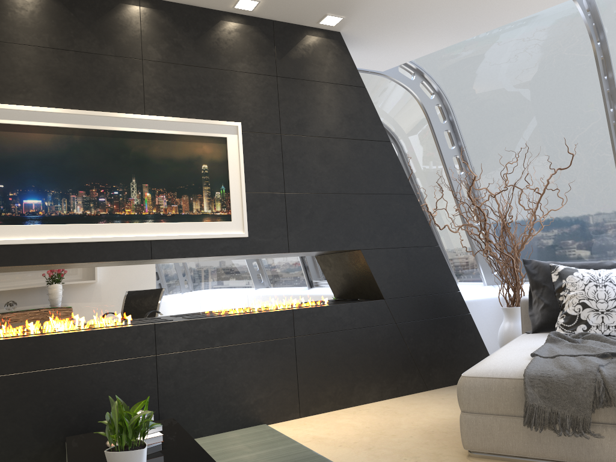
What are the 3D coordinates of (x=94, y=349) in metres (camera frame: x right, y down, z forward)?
(-1.26, 0.70, 3.16)

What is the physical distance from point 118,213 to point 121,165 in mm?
305

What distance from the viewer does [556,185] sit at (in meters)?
5.44

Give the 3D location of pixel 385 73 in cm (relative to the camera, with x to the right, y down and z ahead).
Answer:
(82, -165, 558)

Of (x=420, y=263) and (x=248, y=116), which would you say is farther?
(x=420, y=263)

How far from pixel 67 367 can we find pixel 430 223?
3.85m

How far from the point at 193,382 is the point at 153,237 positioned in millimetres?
960

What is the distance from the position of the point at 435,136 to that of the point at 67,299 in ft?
13.3

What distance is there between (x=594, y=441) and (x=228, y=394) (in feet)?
6.98

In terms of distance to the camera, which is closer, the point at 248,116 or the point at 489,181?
the point at 248,116

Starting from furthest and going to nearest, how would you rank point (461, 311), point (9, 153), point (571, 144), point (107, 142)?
point (571, 144)
point (461, 311)
point (107, 142)
point (9, 153)

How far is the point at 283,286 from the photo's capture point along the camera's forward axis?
4192mm

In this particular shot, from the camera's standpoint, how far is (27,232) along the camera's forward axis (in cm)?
305

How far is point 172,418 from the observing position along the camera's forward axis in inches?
126

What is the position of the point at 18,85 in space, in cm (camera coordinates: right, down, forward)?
(-169, -85, 312)

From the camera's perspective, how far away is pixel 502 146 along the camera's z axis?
5682 mm

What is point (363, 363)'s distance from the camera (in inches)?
158

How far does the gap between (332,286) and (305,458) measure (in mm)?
1731

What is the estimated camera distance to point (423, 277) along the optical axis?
14.4ft

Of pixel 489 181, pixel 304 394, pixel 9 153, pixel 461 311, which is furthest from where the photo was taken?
pixel 489 181

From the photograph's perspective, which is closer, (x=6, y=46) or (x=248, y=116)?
(x=6, y=46)

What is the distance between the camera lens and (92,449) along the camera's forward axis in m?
2.70

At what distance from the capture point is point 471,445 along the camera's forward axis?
273 cm
